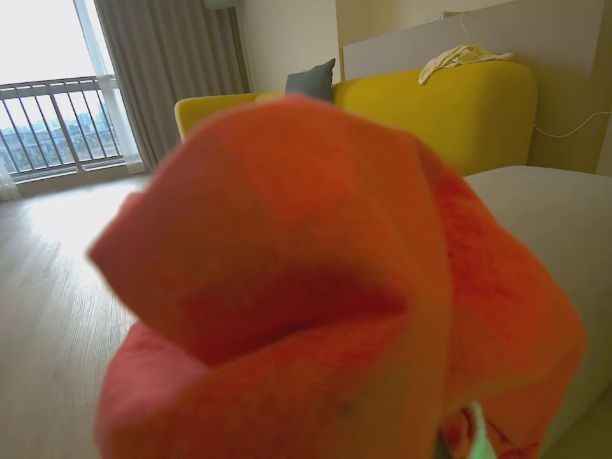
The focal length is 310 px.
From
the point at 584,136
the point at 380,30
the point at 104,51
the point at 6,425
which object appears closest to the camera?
the point at 6,425

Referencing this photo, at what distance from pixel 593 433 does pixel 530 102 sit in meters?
0.93

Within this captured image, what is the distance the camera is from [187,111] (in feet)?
8.78

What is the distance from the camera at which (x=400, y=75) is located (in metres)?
1.29

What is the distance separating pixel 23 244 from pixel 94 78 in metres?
1.94

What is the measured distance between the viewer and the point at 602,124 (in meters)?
0.93

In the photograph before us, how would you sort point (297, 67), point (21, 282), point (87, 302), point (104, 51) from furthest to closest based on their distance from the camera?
point (104, 51), point (297, 67), point (21, 282), point (87, 302)

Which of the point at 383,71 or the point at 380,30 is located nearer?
the point at 383,71

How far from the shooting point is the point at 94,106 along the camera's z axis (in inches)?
124.11

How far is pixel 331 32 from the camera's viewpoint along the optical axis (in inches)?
81.07

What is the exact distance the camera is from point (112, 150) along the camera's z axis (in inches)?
130.39

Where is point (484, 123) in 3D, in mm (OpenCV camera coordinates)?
(572, -342, 957)

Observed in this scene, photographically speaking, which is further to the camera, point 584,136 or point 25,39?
point 25,39

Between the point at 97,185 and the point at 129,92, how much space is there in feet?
3.01

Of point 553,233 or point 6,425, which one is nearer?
point 553,233

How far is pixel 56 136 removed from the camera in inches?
121.53

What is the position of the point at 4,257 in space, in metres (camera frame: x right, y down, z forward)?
(-1.505, 0.142, 1.721)

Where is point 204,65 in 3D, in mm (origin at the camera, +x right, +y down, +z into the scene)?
(-1015, -1664, 3338)

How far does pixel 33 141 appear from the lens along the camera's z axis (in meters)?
3.02

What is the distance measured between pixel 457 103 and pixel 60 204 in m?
2.81

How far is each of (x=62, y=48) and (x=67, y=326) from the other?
2.98m

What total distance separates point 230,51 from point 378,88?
102.94 inches

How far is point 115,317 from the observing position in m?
1.10
